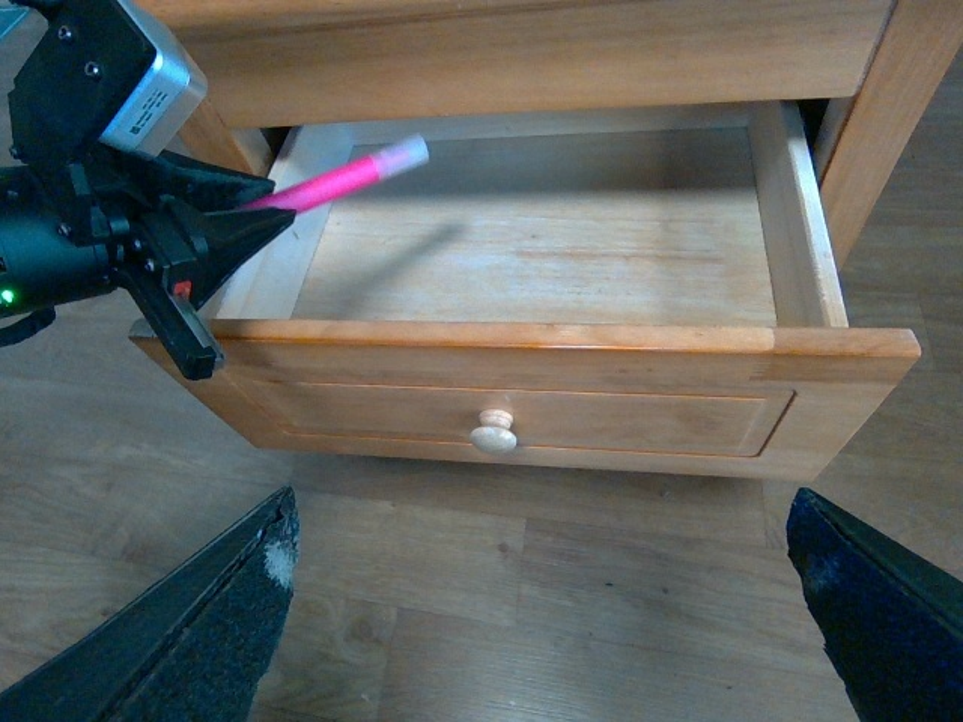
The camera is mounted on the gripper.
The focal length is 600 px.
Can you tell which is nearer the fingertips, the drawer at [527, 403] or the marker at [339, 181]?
drawer

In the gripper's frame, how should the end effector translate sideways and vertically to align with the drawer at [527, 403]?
right by 0.6 inches / down by 4.0 inches

